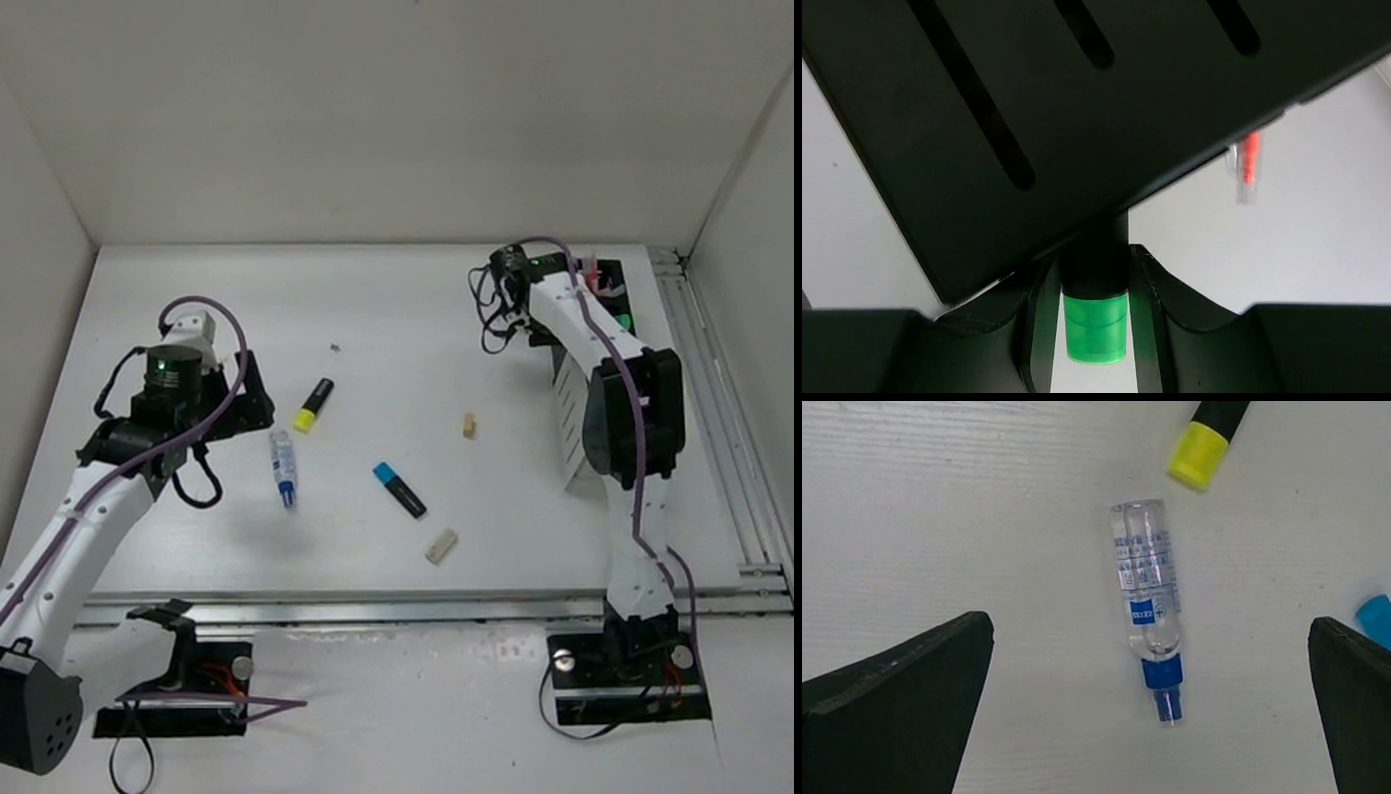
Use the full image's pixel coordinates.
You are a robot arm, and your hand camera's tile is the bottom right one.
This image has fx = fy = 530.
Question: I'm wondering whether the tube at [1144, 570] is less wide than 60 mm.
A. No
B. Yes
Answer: B. Yes

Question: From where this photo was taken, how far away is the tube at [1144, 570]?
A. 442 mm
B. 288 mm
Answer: B. 288 mm

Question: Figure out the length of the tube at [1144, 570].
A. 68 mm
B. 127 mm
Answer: B. 127 mm

